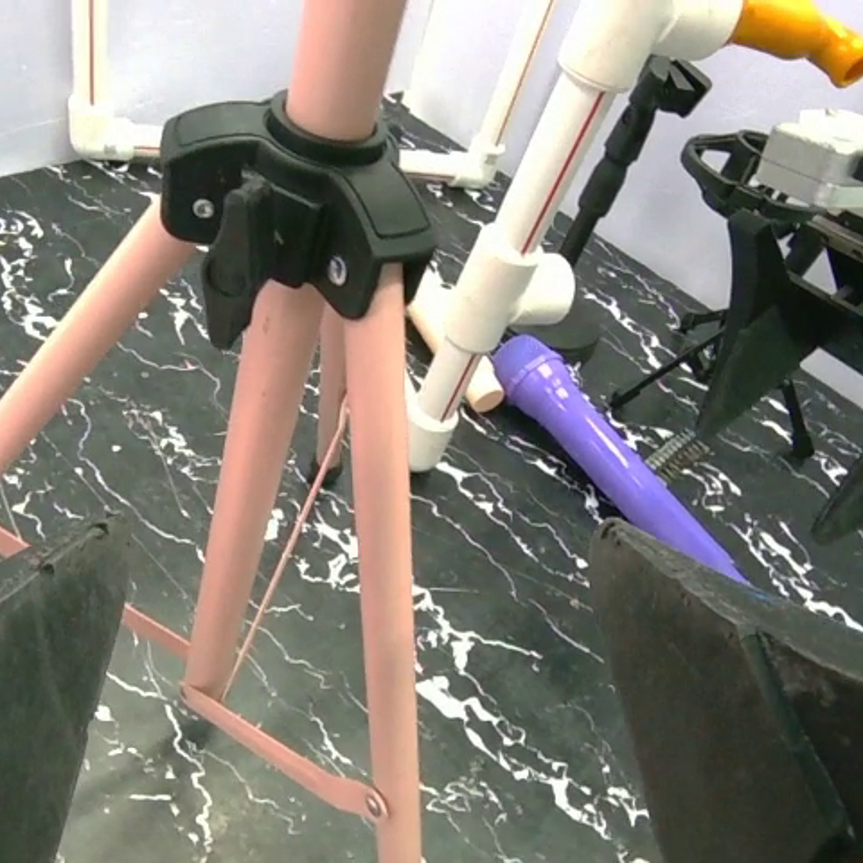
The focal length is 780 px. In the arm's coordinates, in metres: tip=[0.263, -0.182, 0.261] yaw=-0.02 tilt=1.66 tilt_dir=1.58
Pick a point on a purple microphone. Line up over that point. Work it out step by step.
Purple microphone: at (543, 394)
Spot straight below the gripper: below the image
Gap right in the image ≈ 0.181 m
Gap up in the image ≈ 0.317 m
Image right, in the arm's axes = (cos(yaw), sin(yaw)) = (cos(-0.02), sin(-0.02)) = (1.000, -0.020)
Image up, in the arm's axes = (-sin(yaw), cos(yaw)) = (0.020, 1.000)
Move = gap right × image right + gap up × image up = 0.181 × (1.000, -0.020) + 0.317 × (0.020, 1.000) = (0.187, 0.313) m
Target = tip + move = (0.263, -0.182) + (0.187, 0.313) = (0.450, 0.131) m
Length of the move = √(0.187² + 0.313²) = 0.365 m
Already lined up (within 0.02 m)? 0.365 ≥ 0.02, so no
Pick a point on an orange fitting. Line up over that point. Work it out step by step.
Orange fitting: at (829, 44)
Spot straight below the gripper: below the image
Gap right in the image ≈ 0.203 m
Gap up in the image ≈ 0.281 m
Image right, in the arm's axes = (cos(yaw), sin(yaw)) = (cos(-0.02), sin(-0.02)) = (1.000, -0.020)
Image up, in the arm's axes = (-sin(yaw), cos(yaw)) = (0.020, 1.000)
Move = gap right × image right + gap up × image up = 0.203 × (1.000, -0.020) + 0.281 × (0.020, 1.000) = (0.209, 0.277) m
Target = tip + move = (0.263, -0.182) + (0.209, 0.277) = (0.472, 0.095) m
Length of the move = √(0.209² + 0.277²) = 0.347 m
Already lined up (within 0.02 m)? 0.347 ≥ 0.02, so no
